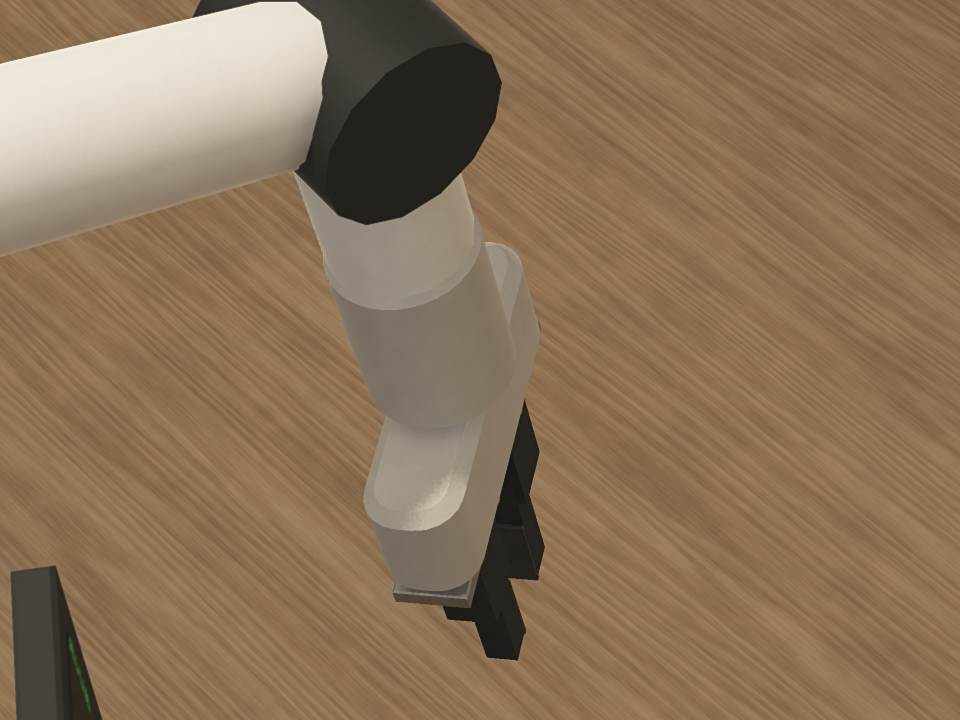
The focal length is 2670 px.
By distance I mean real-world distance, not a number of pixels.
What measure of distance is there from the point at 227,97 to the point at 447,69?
0.061 meters

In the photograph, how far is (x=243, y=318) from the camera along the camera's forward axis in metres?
2.282

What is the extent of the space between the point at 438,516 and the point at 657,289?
4.998 feet

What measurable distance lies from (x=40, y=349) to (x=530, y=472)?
1448 mm

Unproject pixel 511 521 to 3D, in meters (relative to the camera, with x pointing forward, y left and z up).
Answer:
(0.884, -0.010, -0.053)

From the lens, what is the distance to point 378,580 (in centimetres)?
211.5

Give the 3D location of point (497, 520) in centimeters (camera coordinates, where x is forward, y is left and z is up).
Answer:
(88.5, -0.6, -5.3)

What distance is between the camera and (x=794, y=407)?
2202 millimetres

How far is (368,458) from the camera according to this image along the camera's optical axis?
2188 millimetres

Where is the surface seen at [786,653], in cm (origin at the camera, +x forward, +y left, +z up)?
(206.0, -23.7, -22.7)

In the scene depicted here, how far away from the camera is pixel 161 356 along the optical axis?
2.261 meters

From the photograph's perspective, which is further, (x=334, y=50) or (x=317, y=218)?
(x=317, y=218)

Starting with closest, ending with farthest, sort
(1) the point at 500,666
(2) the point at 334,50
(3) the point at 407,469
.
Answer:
(2) the point at 334,50, (3) the point at 407,469, (1) the point at 500,666

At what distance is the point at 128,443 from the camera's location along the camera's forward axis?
2207 mm

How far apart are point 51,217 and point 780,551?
1546mm

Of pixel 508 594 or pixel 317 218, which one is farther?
pixel 508 594

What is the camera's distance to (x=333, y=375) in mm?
2241

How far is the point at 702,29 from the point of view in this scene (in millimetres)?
2469

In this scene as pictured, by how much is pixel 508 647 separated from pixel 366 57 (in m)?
0.279

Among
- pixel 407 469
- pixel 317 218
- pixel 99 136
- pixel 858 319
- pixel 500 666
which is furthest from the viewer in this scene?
pixel 858 319

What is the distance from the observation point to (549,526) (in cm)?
214.0

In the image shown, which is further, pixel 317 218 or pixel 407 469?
pixel 407 469

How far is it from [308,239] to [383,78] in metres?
1.677
